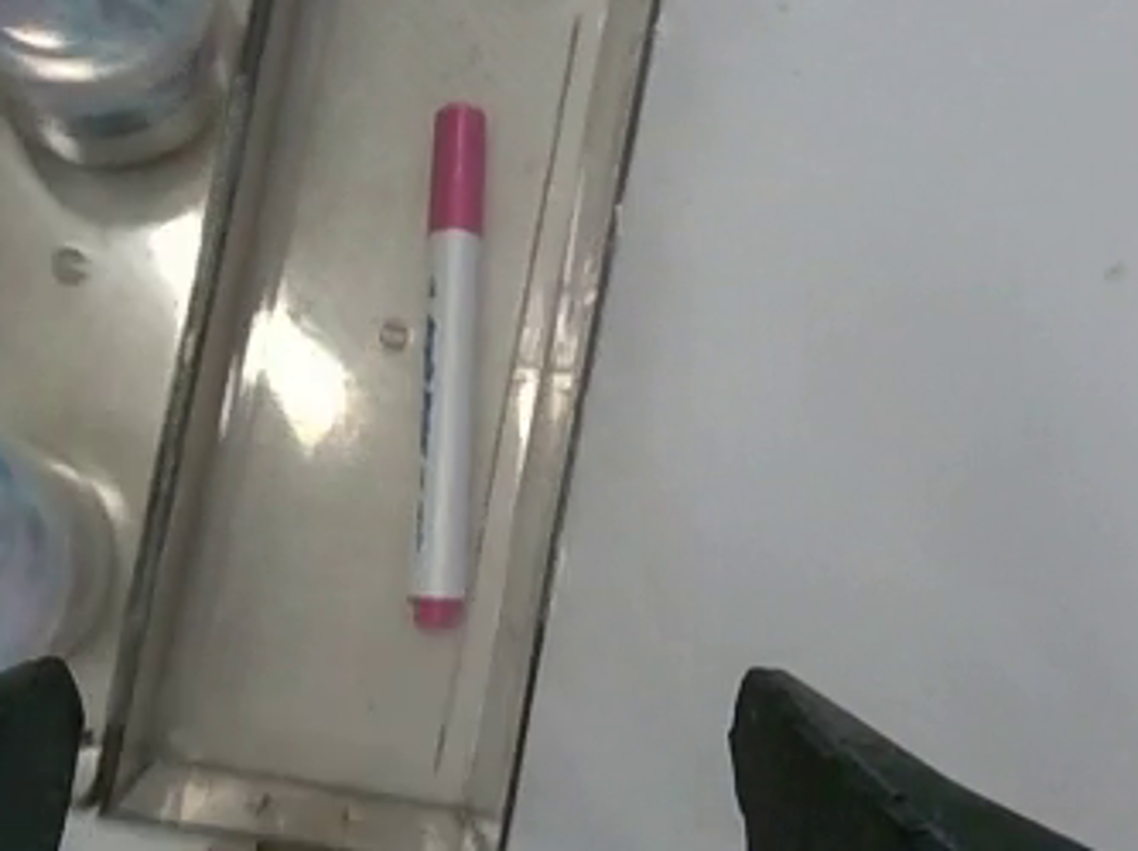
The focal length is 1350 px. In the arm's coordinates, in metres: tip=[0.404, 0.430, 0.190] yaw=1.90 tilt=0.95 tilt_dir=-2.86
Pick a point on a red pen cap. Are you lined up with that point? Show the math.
Red pen cap: at (463, 124)
Spot straight below the gripper: (388, 656)
Gap right in the image: about 0.015 m
Gap up in the image: about 0.119 m
Image right, in the arm's axes = (cos(yaw), sin(yaw)) = (cos(1.90), sin(1.90)) = (-0.323, 0.946)
Image up, in the arm's axes = (-sin(yaw), cos(yaw)) = (-0.946, -0.323)
Move = gap right * image right + gap up * image up = 0.015 * (-0.323, 0.946) + 0.119 * (-0.946, -0.323) = (-0.117, -0.024) m
Goal = tip + move = (0.404, 0.430) + (-0.117, -0.024) = (0.287, 0.406) m
Length of the move = sqrt((-0.117)^2 + (-0.024)^2) = 0.119 m
Lined up (within 0.02 m)? 0.119 >= 0.02, so no
